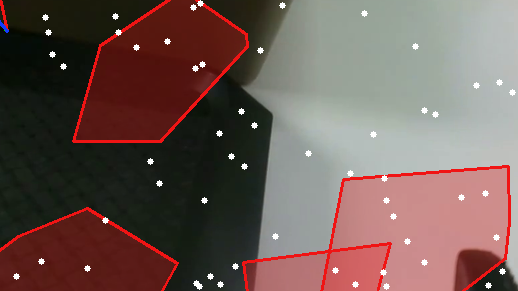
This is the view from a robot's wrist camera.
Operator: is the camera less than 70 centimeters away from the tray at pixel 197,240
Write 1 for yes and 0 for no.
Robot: 1
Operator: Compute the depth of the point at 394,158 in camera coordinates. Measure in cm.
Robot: 38.6 centimeters.
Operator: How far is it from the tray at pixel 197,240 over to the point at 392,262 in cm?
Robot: 10.7 centimeters.
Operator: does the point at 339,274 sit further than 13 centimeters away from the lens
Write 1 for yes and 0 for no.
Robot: 1
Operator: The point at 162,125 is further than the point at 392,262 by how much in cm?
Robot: 5.6 centimeters.
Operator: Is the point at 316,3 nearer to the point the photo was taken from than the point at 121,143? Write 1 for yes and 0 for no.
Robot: 0
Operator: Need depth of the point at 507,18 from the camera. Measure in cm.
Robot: 59.2 centimeters.
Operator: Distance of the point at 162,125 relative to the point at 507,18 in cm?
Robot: 39.7 centimeters.
